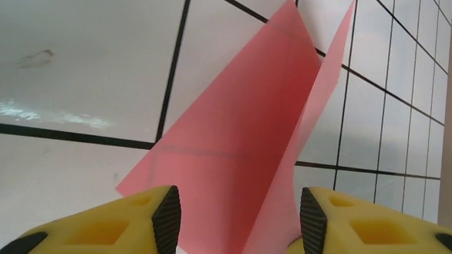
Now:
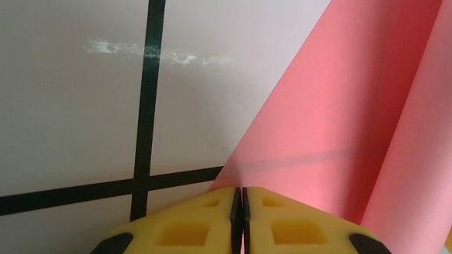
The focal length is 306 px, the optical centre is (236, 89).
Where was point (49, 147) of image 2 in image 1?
[126, 121]
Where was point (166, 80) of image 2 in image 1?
[172, 101]
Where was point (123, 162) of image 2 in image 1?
[151, 134]
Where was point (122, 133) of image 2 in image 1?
[152, 121]
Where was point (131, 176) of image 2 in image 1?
[153, 141]
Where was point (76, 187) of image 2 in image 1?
[132, 140]
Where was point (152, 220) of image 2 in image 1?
on the gripper
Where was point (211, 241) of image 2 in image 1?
on the gripper
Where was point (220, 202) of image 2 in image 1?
on the gripper
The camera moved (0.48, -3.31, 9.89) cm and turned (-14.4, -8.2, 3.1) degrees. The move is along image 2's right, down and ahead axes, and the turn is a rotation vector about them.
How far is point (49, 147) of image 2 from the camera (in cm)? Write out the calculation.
Same point in image 1: (126, 121)
Lens distortion: small
Corrected for the turn = (126, 121) rotated by (14.4, 8.2, -3.1) degrees = (173, 48)
Shift in x = 173 − 49 = 124 px
Pixels from centre = 173 − 236 = -63 px
Depth = (focal length × move right − pixels from centre × move ahead) ÷ shift = (306 × 0.48 − (-63) × 9.89) ÷ 124 = (146.88 − (-623.07)) ÷ 124 = 769.95 ÷ 124 = 6.2 cm
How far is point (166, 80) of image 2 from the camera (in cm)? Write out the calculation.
Same point in image 1: (172, 101)
Lens distortion: small
Corrected for the turn = (172, 101) rotated by (14.4, 8.2, -3.1) degrees = (215, 26)
Shift in y = 26 − 80 = -54 px
Pixels from centre = 26 − 89 = -63 px
Depth = (focal length × move down − pixels from centre × move ahead) ÷ shift = (306 × (-3.31) − (-63) × 9.89) ÷ (-54) = (-1012.86 − (-623.07)) ÷ (-54) = -389.79 ÷ (-54) = 7.2 cm
